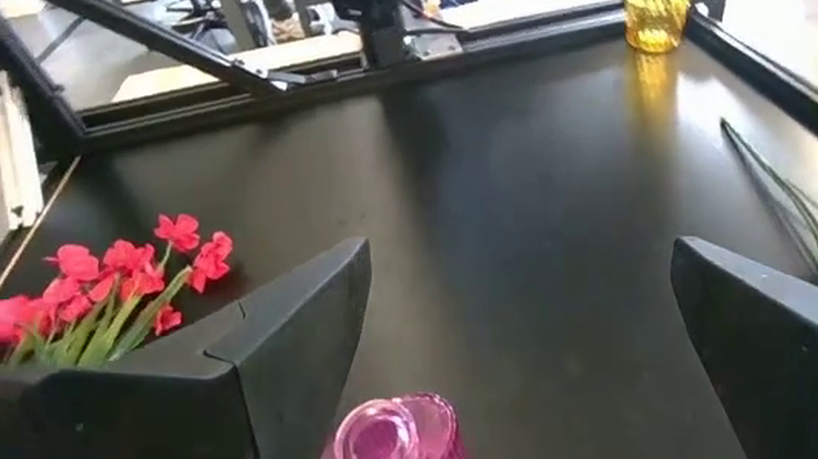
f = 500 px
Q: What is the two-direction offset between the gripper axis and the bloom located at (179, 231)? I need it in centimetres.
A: The sideways and vertical offset from the gripper's axis to the bloom located at (179, 231) is 25.6 cm left and 12.1 cm down.
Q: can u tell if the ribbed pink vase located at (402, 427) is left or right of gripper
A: For the ribbed pink vase located at (402, 427), it's left.
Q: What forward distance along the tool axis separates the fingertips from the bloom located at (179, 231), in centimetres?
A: About 26.0 cm.
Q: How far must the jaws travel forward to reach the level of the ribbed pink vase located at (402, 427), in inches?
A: It's 2.5 in.
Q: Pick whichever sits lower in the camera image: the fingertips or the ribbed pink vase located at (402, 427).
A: In the camera image, the ribbed pink vase located at (402, 427) appears lower than the fingertips.
